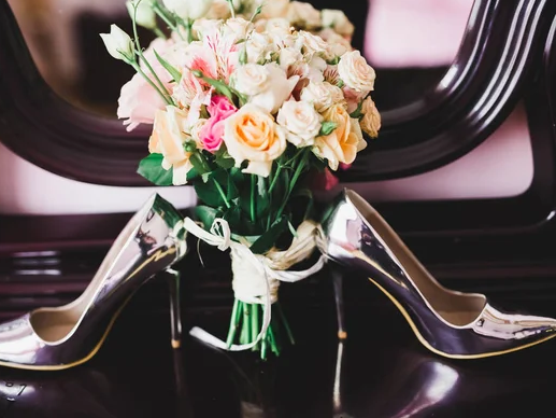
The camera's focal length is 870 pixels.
Lengthwise, the peach rose located at 171,142 comes in at around sixty-five millimetres.
Lengthwise, the white ribbon wrap located at 258,270 comes in at around one hundred fifty-two millimetres.
Of the silver metallic shoe located at 422,291 and the peach rose located at 171,142, the one with the larger depth is the silver metallic shoe.
From the viewpoint of this photo, the white ribbon wrap located at 258,270 is seven hundred eighty-nine millimetres away.
distance from the white ribbon wrap located at 258,270 to the peach rose located at 171,142 is roughly one hundred fifty-two millimetres
